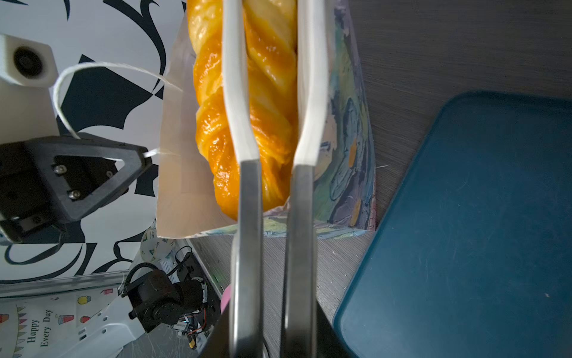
The distance between the lens and the surface at <164, 38> is 463 millimetres.
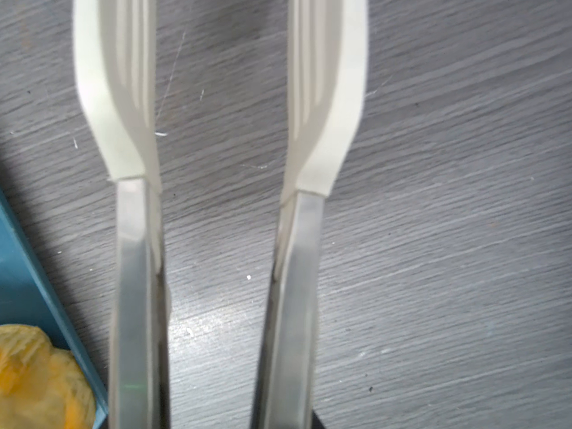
The distance between the lens and the surface at <81, 355> is 129 millimetres.
